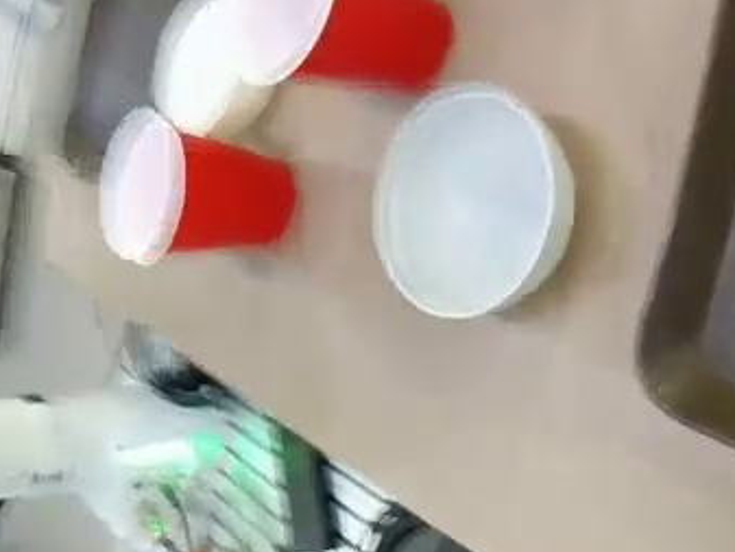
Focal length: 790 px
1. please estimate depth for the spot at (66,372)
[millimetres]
3314
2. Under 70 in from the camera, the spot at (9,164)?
no
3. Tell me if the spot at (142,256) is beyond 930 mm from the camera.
no
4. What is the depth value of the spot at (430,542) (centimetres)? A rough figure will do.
62
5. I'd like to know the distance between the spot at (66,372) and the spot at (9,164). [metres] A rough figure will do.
1.42
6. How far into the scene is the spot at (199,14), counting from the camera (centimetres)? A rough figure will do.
60
